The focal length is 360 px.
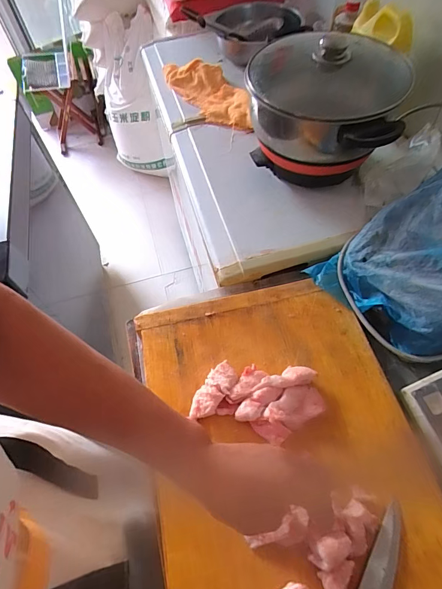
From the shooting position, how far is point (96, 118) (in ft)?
7.477

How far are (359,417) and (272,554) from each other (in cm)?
20.8

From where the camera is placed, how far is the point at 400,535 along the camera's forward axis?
43.3 cm

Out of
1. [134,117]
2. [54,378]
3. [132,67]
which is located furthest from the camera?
[134,117]

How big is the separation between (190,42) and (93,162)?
1.400 meters

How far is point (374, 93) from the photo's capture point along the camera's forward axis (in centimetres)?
73.6

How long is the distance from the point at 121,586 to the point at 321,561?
0.770 feet

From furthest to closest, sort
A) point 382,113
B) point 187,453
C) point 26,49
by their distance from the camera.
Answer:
point 26,49 > point 382,113 > point 187,453

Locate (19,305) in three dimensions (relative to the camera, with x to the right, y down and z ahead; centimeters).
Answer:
(-17.8, 1.0, 32.0)

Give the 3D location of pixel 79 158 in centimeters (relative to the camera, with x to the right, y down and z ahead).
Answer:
(-94.0, -90.1, 240.2)

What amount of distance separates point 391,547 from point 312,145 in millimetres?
637

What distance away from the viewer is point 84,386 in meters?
0.325

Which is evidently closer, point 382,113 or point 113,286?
point 382,113

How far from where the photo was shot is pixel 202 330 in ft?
1.968

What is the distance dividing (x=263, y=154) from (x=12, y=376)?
24.93 inches

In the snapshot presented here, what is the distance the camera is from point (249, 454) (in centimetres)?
36.8

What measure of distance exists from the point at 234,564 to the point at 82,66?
2.436 m

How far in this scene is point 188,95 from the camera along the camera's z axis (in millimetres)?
1006

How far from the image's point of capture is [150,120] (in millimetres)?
1900

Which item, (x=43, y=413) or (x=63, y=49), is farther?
(x=63, y=49)

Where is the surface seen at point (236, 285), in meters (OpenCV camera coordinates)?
(0.030, -0.016, 0.680)

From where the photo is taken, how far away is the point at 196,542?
1.398 feet

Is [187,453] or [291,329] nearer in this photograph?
[187,453]
